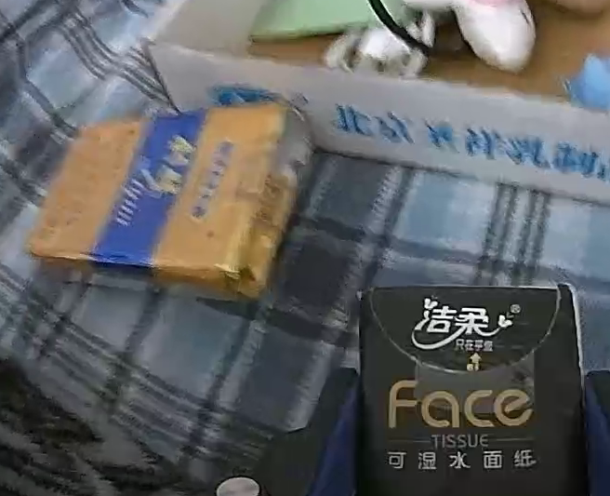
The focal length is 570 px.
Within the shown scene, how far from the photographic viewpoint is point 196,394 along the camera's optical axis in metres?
0.157

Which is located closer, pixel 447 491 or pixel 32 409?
pixel 447 491

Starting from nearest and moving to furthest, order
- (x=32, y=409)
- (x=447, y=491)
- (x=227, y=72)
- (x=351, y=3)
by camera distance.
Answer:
(x=447, y=491) → (x=32, y=409) → (x=227, y=72) → (x=351, y=3)

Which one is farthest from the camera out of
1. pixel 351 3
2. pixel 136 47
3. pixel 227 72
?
pixel 136 47

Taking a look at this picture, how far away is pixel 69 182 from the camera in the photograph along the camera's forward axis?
0.597ft

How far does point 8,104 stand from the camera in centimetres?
25.3

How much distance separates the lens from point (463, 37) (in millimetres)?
186

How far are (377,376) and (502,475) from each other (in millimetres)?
32

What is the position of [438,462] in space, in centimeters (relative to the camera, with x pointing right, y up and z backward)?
(2.4, -4.2, -10.4)

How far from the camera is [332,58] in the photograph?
0.197m

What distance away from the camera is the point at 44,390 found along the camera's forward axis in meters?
0.148

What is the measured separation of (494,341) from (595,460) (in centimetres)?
3.2

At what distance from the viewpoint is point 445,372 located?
0.363 ft

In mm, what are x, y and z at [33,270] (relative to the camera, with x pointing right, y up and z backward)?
(-102, -8, -195)

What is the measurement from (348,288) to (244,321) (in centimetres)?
3.2

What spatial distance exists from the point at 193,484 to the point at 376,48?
0.149 metres

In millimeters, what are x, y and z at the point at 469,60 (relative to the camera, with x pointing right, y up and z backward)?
(56, 67, -188)

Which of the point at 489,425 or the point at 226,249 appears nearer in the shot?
the point at 489,425

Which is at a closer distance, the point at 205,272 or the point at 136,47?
the point at 205,272

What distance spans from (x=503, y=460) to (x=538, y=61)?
145 mm

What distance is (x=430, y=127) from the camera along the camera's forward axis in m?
0.152

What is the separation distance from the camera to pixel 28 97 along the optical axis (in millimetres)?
229

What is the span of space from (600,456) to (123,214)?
0.139 metres
